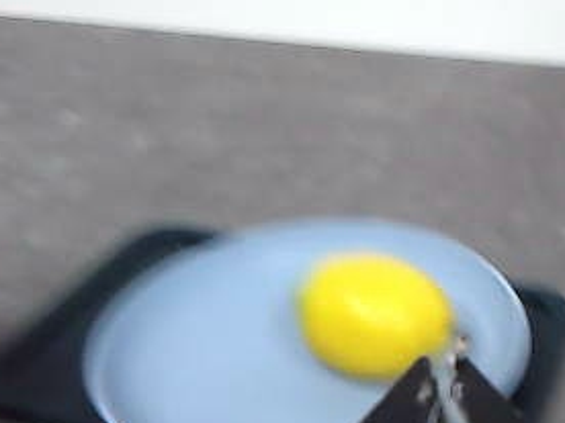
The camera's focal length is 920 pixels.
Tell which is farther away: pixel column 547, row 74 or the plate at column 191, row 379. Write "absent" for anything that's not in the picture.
pixel column 547, row 74
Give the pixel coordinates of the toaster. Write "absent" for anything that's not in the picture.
absent
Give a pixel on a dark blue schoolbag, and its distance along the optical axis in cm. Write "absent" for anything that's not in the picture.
absent
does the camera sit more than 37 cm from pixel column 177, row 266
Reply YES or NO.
YES
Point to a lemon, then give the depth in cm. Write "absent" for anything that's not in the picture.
column 375, row 309, 41 cm
